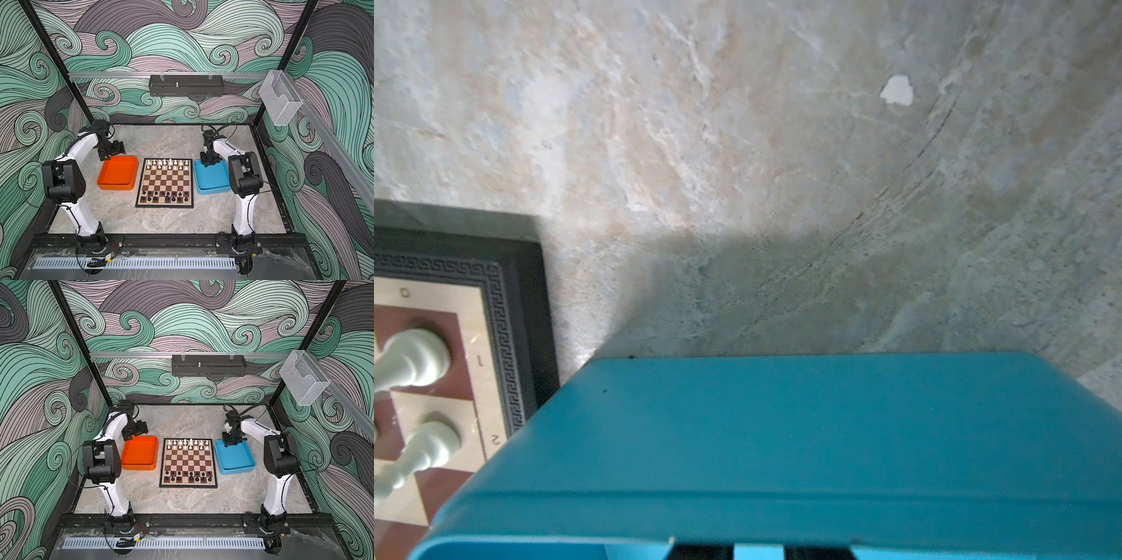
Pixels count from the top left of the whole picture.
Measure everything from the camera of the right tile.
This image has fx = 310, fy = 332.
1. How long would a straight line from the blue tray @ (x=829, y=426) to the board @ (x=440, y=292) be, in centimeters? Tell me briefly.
approx 12.4 centimetres
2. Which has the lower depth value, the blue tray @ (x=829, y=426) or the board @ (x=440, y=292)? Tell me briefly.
Going with the blue tray.
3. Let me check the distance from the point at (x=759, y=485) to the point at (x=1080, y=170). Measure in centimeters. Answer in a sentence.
The distance is about 11.6 centimetres.
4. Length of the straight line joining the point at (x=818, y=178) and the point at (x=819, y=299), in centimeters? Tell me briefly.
roughly 3.6 centimetres
